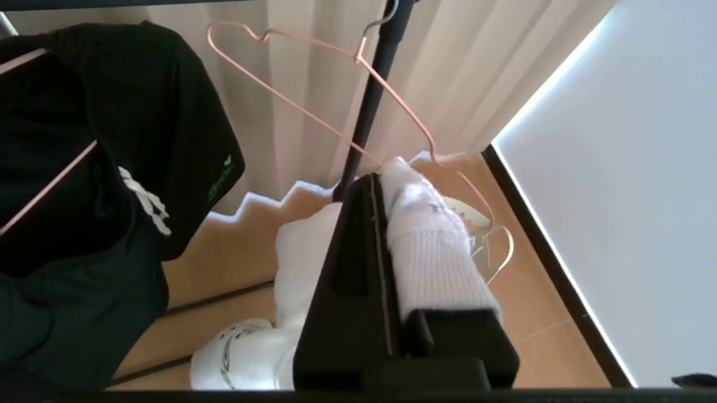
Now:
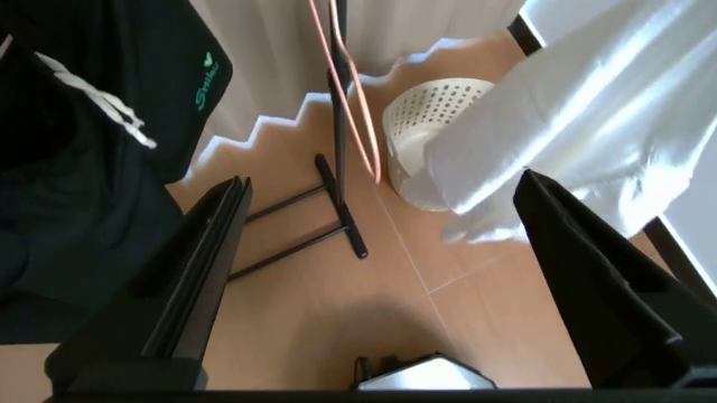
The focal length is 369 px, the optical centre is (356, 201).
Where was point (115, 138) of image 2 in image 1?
[139, 227]
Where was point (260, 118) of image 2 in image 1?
[248, 194]
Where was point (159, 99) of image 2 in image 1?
[182, 190]
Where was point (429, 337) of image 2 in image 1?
out of view
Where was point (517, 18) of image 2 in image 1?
[488, 146]
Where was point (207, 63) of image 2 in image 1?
[227, 163]
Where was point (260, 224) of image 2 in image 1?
[229, 300]
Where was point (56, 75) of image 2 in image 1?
[124, 181]
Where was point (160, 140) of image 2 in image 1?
[172, 224]
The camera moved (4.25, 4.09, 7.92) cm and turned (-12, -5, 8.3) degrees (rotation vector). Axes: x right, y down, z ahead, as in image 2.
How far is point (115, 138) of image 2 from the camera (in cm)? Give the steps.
Same point in image 1: (139, 227)
Lens distortion: small
Corrected for the turn = (139, 227) rotated by (12, 5, -8.3) degrees = (181, 178)
Disparity in x = 181 - 115 = 66 px
Pixels from centre = 181 - 356 = -175 px
Depth = (focal length · move right - pixels from centre · move ahead) / disparity = (369 · 4.25 - (-175) · 7.92) / 66 = (1568.25 - (-1386)) / 66 = 2954.25 / 66 = 44.8 cm
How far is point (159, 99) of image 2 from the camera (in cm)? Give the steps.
Same point in image 1: (182, 190)
Lens distortion: small
Corrected for the turn = (182, 190) rotated by (12, 5, -8.3) degrees = (211, 136)
Disparity in x = 211 - 159 = 52 px
Pixels from centre = 211 - 356 = -145 px
Depth = (focal length · move right - pixels from centre · move ahead) / disparity = (369 · 4.25 - (-145) · 7.92) / 52 = (1568.25 - (-1148.4)) / 52 = 2716.65 / 52 = 52.2 cm
